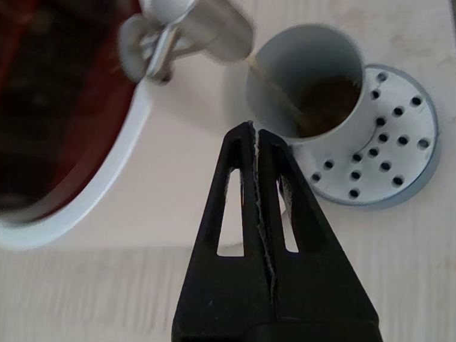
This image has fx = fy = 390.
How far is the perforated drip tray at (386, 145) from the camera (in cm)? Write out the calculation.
True span: about 10.9 cm
Opposite edges: (356, 205), (418, 83)
Span in the image = sqrt((418 - 356)^2 + (205 - 83)^2) = 137 px
Distance from the camera = focal length * true span / span in the image = 390 * 10.9 / 137 = 31.0 cm
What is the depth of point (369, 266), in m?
0.347
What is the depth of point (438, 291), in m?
0.315
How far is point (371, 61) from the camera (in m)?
0.385
